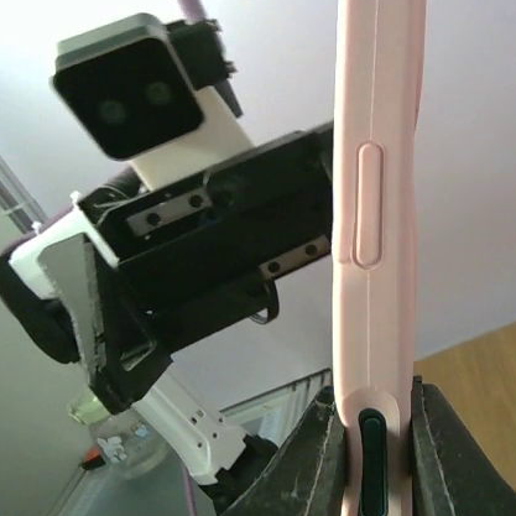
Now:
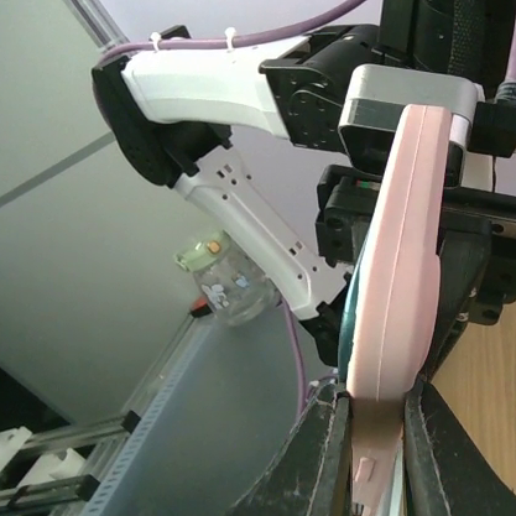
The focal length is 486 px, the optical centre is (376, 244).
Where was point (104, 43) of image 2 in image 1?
[10, 206]
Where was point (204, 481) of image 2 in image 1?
out of view
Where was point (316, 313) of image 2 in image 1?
[215, 480]
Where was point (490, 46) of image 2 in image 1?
moved
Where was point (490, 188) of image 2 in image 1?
moved
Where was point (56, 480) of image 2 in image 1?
out of view
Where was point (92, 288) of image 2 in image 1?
out of view
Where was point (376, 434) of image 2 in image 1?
on the gripper
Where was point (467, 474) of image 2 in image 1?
on the gripper
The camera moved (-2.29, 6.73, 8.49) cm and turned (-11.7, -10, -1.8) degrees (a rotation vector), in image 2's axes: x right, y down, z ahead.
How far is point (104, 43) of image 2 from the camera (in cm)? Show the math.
Same point in image 1: (10, 206)
Lens distortion: too large to triangulate
Depth ≈ 72.1 cm
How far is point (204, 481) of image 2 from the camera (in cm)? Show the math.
Same point in image 1: out of view, so can't triangulate
Depth ≈ 61.2 cm
